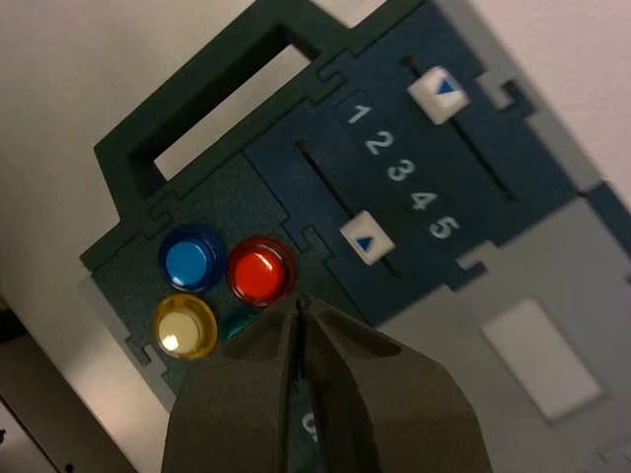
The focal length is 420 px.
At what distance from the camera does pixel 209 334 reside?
0.19m

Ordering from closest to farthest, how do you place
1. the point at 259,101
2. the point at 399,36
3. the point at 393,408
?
the point at 393,408 < the point at 399,36 < the point at 259,101

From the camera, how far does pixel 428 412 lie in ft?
0.24

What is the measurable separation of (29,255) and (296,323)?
273mm

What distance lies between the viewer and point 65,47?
0.905 feet

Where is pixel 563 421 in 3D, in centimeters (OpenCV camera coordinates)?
(10.4, 7.8, 18.7)

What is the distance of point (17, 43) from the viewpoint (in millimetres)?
279

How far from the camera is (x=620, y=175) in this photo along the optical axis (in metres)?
0.25

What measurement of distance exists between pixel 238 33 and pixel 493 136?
116mm

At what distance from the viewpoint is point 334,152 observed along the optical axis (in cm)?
18.1

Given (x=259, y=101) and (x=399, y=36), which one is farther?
(x=259, y=101)

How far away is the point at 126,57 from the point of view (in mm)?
272

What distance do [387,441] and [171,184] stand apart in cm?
15.5

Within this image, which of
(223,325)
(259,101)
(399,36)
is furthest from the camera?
(259,101)

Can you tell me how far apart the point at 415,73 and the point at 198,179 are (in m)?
0.10

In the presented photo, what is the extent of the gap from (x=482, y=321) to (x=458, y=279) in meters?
0.02

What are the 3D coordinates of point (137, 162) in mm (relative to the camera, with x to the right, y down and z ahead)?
(-88, -37, 199)

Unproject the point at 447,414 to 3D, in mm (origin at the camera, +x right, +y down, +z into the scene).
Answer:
(22, 30, 73)

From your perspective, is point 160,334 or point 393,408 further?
point 160,334

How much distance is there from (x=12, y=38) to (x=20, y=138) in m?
0.07

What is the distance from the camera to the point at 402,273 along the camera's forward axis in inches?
7.27

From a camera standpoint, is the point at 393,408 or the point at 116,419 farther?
the point at 116,419

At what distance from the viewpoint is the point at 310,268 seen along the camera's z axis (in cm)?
18.8
